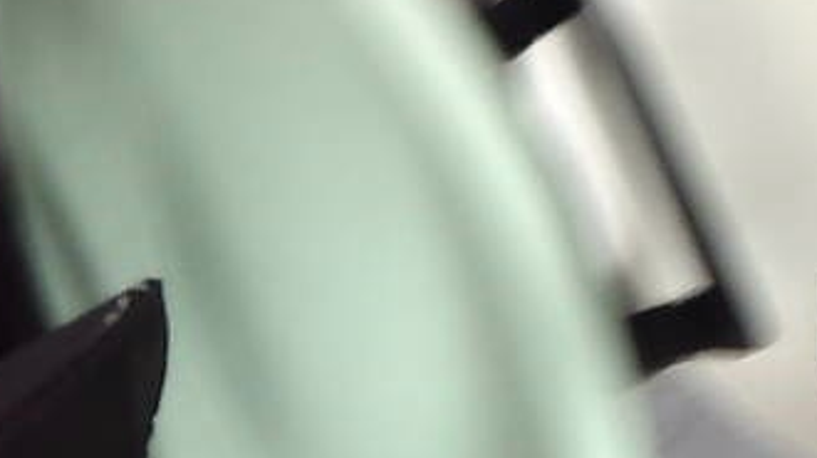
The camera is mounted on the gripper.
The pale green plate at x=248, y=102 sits 9.5cm from the gripper's fingertips.
